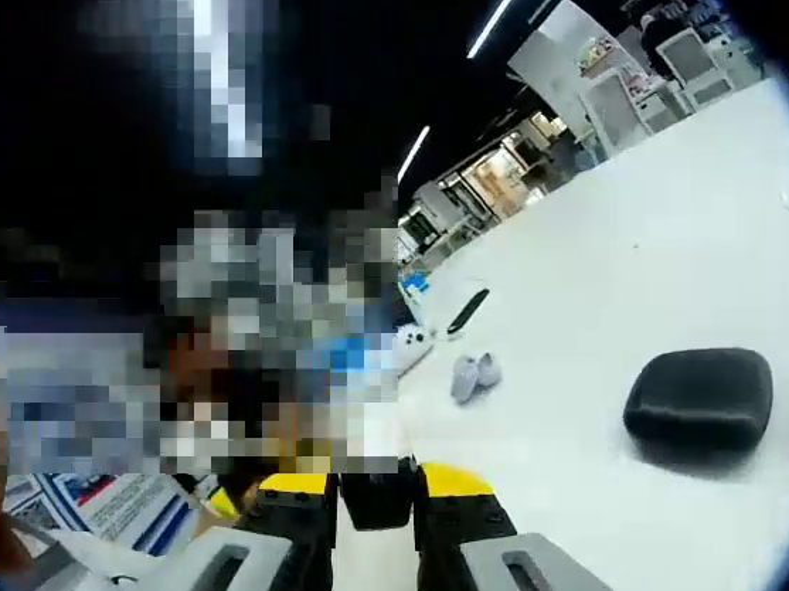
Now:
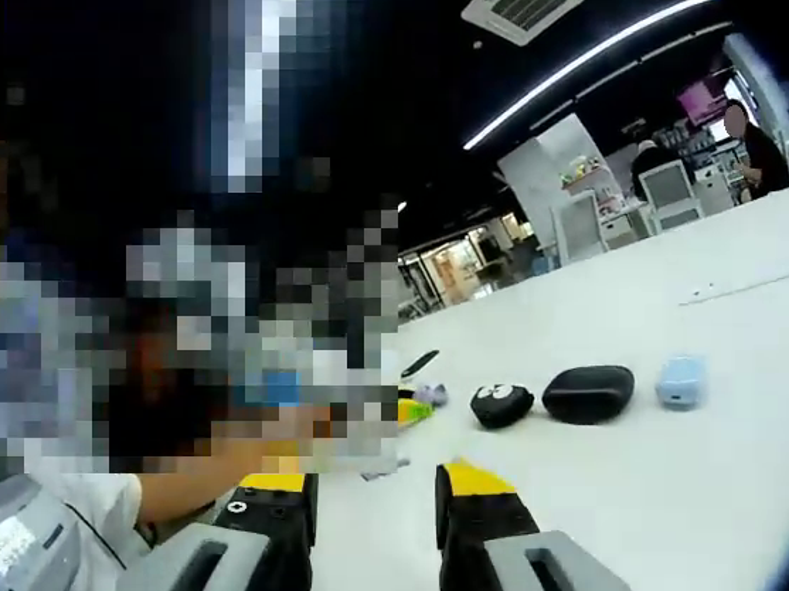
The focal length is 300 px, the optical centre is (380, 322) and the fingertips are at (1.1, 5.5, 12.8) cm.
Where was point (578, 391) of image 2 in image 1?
[688, 418]
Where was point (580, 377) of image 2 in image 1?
[689, 379]
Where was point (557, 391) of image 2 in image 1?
[651, 409]
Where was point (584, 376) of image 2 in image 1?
[696, 376]
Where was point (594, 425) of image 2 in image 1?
[707, 471]
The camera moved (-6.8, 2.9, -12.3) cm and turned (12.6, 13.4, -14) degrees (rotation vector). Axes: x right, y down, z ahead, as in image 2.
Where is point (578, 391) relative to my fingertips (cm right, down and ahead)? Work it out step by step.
In image 1: (688, 418)
Lens distortion: too large to triangulate
Estimated depth ~ 20.8 cm
Right of the camera ~ 16.7 cm
Down from the camera ~ 5.8 cm
From the fingertips = (right, down, depth) - fingertips = (16.7, 5.8, 20.8) - (1.1, 5.5, 12.8) = (15.6, 0.3, 8.0) cm
Is that point where the fingertips would close? no
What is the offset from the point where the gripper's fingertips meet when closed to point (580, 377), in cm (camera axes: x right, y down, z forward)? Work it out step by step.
In image 1: (689, 379)
Lens distortion: too large to triangulate
Estimated depth ~ 22.4 cm
Right of the camera ~ 18.0 cm
Down from the camera ~ 4.9 cm
From the fingertips = (right, down, depth) - fingertips = (18.0, 4.9, 22.4) - (1.1, 5.5, 12.8) = (16.9, -0.6, 9.6) cm
Is that point where the fingertips would close? no
